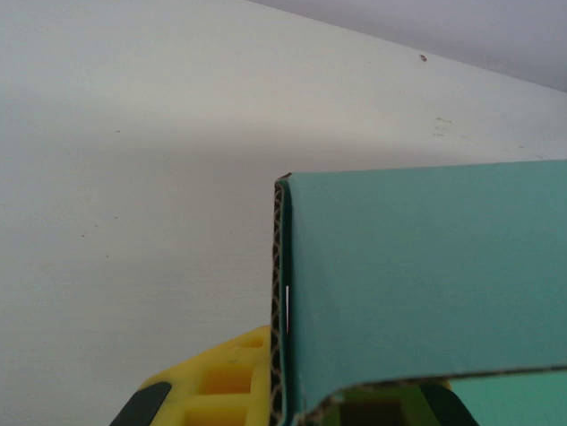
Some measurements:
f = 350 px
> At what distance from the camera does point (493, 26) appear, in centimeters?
~45.4 cm
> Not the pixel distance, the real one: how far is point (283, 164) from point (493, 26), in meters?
~0.388 m
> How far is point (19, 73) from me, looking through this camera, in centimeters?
~22.8 cm
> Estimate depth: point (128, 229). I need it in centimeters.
~19.9 cm
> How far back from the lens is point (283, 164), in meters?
~0.270 m
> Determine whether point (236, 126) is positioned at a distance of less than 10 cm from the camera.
no
